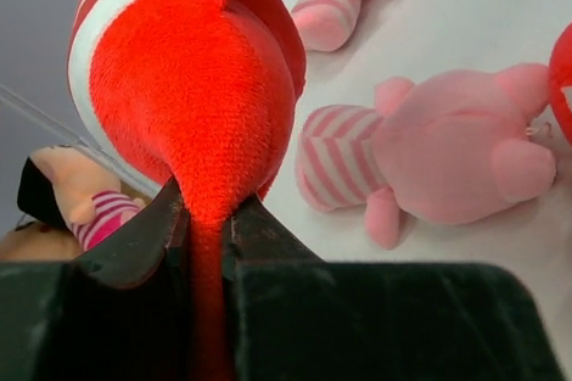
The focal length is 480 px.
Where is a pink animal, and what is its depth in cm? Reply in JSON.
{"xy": [442, 151], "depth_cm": 31.2}
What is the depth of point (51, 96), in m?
0.706
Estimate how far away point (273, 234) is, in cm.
8.9
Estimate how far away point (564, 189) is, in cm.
32.0
